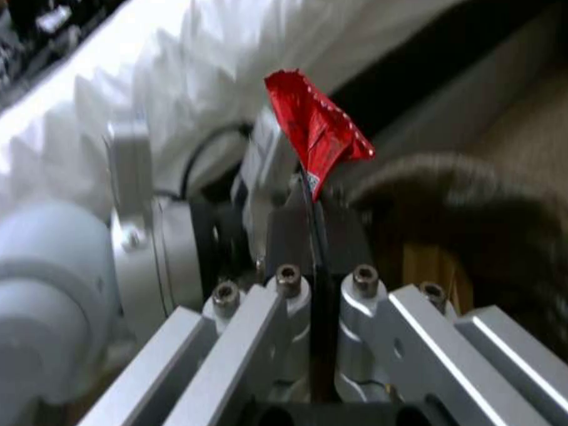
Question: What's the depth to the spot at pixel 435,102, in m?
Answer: About 0.707 metres from the camera.

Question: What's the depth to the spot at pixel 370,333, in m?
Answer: About 0.086 metres from the camera.

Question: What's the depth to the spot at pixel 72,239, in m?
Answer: About 0.206 metres from the camera.

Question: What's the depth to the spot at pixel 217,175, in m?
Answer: About 0.573 metres from the camera.

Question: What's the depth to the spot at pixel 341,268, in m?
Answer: About 0.096 metres from the camera.

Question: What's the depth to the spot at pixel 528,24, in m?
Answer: About 0.735 metres from the camera.

